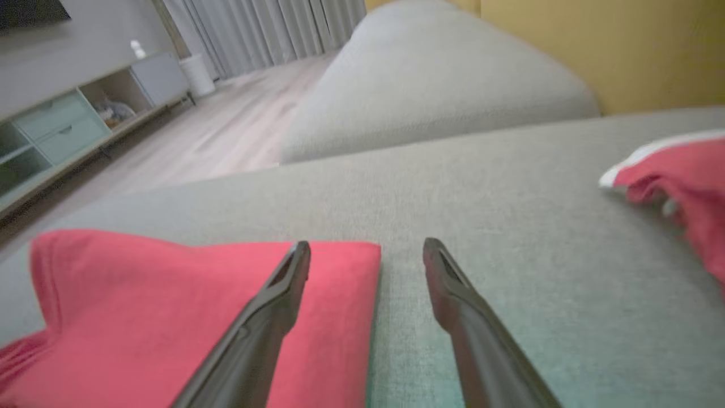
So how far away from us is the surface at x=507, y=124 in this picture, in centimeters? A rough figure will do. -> 42 cm
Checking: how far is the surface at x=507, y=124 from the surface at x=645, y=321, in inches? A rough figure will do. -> 15 in
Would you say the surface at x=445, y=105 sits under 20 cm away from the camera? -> nope
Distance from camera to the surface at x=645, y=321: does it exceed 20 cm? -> nope
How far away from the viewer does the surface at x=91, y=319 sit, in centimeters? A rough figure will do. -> 16 cm
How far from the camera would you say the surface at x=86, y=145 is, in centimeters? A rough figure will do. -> 170 cm
